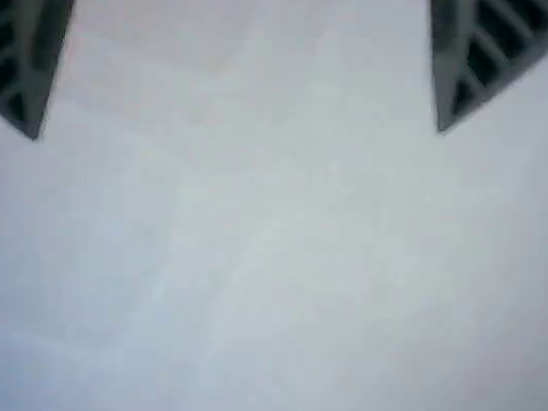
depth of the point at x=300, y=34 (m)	0.193
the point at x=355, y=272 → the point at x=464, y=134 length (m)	0.075
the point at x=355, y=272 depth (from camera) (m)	0.203
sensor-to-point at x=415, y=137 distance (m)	0.200
